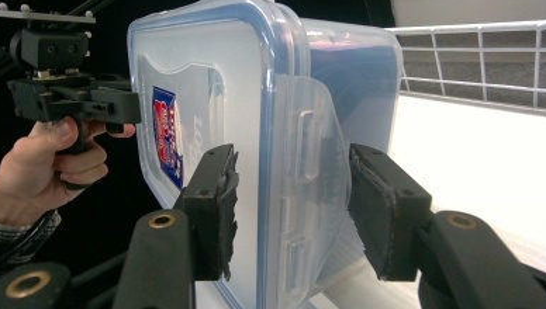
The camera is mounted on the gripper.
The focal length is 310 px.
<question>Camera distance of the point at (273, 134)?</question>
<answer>Approximately 9.5 cm.</answer>
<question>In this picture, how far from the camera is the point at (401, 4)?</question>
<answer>The depth is 156.7 cm.</answer>
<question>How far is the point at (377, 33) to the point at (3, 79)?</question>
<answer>Roughly 105.6 cm in a straight line.</answer>
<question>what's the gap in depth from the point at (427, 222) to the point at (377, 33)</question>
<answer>Around 7.7 cm deeper.</answer>
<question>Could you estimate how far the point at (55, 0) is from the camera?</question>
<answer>It's 92.4 cm away.</answer>
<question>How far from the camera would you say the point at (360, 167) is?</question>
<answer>Maybe 9.4 cm.</answer>
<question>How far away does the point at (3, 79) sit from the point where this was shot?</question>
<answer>82.4 cm.</answer>
